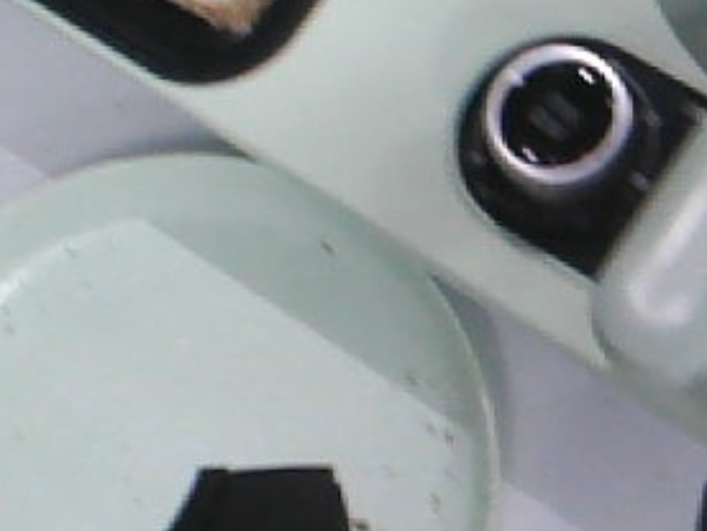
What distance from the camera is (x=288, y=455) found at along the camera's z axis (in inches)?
13.81

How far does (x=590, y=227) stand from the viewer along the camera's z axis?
281 millimetres

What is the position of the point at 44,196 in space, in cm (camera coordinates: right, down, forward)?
(-8.5, -1.9, 36.4)

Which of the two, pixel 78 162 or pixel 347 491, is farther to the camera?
pixel 78 162

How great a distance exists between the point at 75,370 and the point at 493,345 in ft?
0.392

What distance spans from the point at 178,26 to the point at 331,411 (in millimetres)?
110

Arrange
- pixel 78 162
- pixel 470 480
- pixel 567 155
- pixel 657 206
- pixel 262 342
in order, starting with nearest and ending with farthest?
1. pixel 657 206
2. pixel 567 155
3. pixel 470 480
4. pixel 262 342
5. pixel 78 162

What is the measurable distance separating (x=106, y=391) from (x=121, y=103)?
8.5cm

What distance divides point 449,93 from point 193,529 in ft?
0.659

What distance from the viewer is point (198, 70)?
312 mm

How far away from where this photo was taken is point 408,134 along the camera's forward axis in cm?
29.8

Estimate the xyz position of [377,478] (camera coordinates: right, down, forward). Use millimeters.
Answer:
(7, 57, 342)

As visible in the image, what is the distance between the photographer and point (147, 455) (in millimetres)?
361

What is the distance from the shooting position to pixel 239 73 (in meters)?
0.309

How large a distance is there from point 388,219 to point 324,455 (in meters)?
0.082

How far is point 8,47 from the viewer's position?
0.395 meters

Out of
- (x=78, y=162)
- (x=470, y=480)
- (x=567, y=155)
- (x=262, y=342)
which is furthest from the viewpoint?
(x=78, y=162)

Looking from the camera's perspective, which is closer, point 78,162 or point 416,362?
point 416,362

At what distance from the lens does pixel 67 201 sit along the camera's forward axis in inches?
14.44

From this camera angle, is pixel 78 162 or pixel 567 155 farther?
pixel 78 162

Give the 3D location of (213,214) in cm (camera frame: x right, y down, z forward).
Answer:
(-3.9, -1.5, 36.4)

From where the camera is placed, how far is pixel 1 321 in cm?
37.9

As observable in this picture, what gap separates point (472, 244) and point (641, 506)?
91 millimetres
